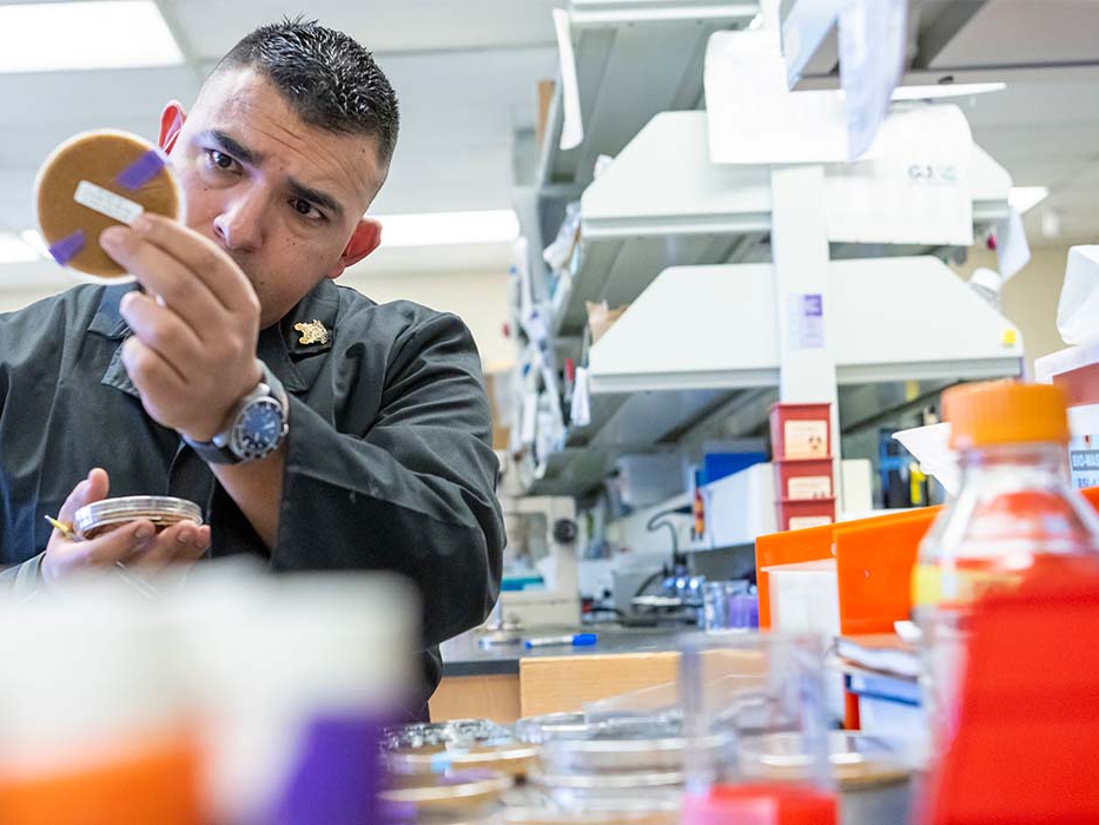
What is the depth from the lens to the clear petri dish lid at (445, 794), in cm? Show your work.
Edge pixels: (381, 794), (509, 789)
True size parallel to the image plane ≈ 6.4 cm
Size in the image = √((509 - 381)² + (794 - 789)²) = 128 px
Focal length ≈ 1220 px
Distance = focal length × true size / size in the image = 1220 × 6.4 / 128 = 61.0 cm
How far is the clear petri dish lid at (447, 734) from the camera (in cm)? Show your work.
Edge pixels: (382, 742), (511, 730)
True size parallel to the image plane ≈ 8.7 cm
Size in the image = √((511 - 382)² + (742 - 730)²) = 130 px
Distance = focal length × true size / size in the image = 1220 × 8.7 / 130 = 81.6 cm
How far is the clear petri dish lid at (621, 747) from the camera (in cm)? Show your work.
Edge pixels: (543, 747), (684, 747)
True size parallel to the image plane ≈ 7.3 cm
Size in the image = 684 - 543 = 141 px
Distance = focal length × true size / size in the image = 1220 × 7.3 / 141 = 63.2 cm
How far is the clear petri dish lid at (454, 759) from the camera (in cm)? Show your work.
Edge pixels: (387, 758), (539, 758)
True size parallel to the image plane ≈ 8.7 cm
Size in the image = 539 - 387 = 152 px
Distance = focal length × true size / size in the image = 1220 × 8.7 / 152 = 69.8 cm
